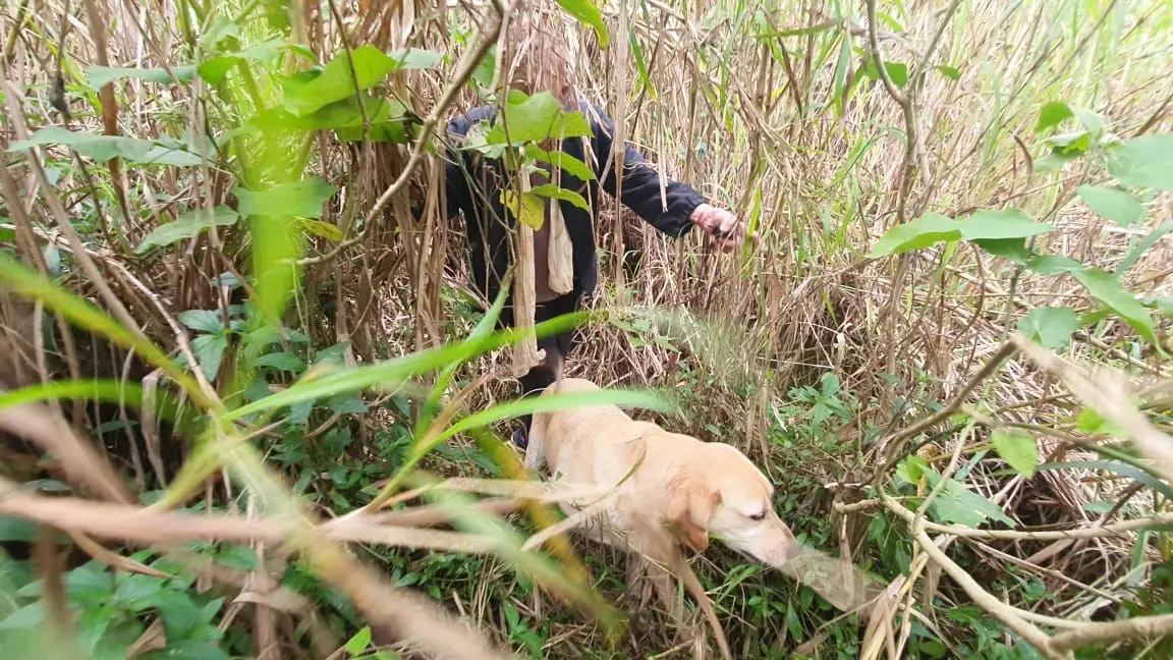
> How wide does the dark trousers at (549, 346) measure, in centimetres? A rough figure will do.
The dark trousers at (549, 346): about 31 cm.
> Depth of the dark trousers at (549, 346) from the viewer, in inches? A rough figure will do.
Depth: 103 in.
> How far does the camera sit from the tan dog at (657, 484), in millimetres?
It's roughly 1849 mm from the lens.
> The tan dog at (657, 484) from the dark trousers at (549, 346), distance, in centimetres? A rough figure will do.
It's about 93 cm.
